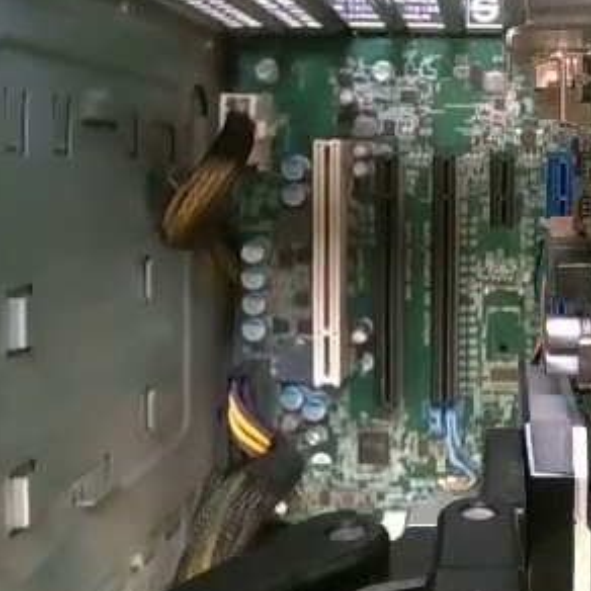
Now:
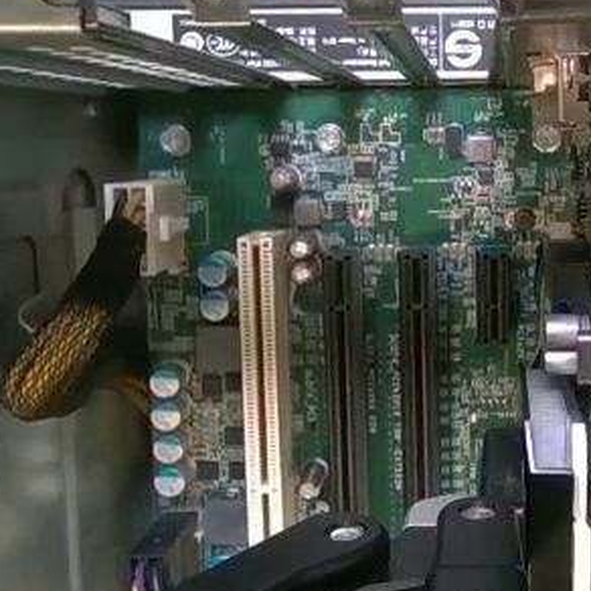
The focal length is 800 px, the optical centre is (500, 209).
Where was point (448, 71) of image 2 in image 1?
[473, 24]
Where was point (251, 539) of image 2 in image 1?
[314, 382]
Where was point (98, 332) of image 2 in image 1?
[226, 184]
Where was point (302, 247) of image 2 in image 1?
[361, 149]
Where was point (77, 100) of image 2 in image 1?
[203, 34]
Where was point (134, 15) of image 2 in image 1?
out of view
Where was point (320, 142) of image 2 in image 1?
[375, 75]
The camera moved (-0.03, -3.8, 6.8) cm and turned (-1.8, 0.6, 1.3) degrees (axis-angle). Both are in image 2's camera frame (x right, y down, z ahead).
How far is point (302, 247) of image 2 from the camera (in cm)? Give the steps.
Match in image 1: (361, 149)
Lens distortion: small
With the camera's turn undone = (361, 149) rotated by (1.8, -0.6, -1.3) degrees = (350, 127)
Parallax in y = 127 − 247 = -120 px
Pixels from centre = 127 − 209 = -82 px
Depth = (focal length × move down − pixels from centre × move ahead) ÷ parallax = (800 × (-3.8) − (-82) × 6.8) ÷ (-120) = (-3040 − (-557.6)) ÷ (-120) = -2482.4 ÷ (-120) = 20.7 cm
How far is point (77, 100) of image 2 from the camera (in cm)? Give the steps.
Match in image 1: (203, 34)
Lens distortion: small
With the camera's turn undone = (203, 34) rotated by (1.8, -0.6, -1.3) degrees = (187, 14)
Parallax in x = 187 − 77 = 110 px
Pixels from centre = 187 − 500 = -313 px
Depth = (focal length × move right − pixels from centre × move ahead) ÷ parallax = (800 × (-0.03) − (-313) × 6.8) ÷ 110 = (-24 − (-2128.4)) ÷ 110 = 2104.4 ÷ 110 = 19.1 cm
